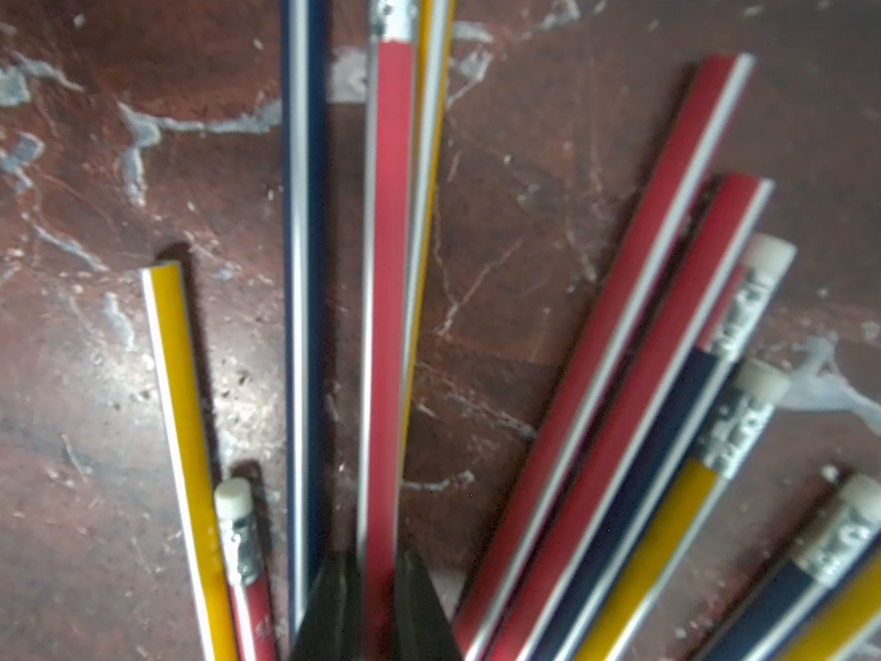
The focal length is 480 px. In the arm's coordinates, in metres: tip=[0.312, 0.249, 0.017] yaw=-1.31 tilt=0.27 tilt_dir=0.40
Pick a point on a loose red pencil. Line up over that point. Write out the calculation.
Loose red pencil: at (259, 620)
Going straight down, the gripper lands at: (372, 576)
Gap right in the image ≈ -0.024 m
Gap up in the image ≈ -0.012 m
Image right, in the arm's axes = (cos(yaw), sin(yaw)) = (cos(-1.31), sin(-1.31)) = (0.258, -0.966)
Image up, in the arm's axes = (-sin(yaw), cos(yaw)) = (0.966, 0.258)
Move = gap right · image right + gap up · image up = -0.024 · (0.258, -0.966) + (-0.012) · (0.966, 0.258) = (-0.018, 0.020) m
Goal = tip + move = (0.312, 0.249) + (-0.018, 0.020) = (0.294, 0.269) m
Distance to move = √((-0.018)² + 0.020²) = 0.027 m
Already lined up (within 0.02 m)? 0.027 ≥ 0.02, so no
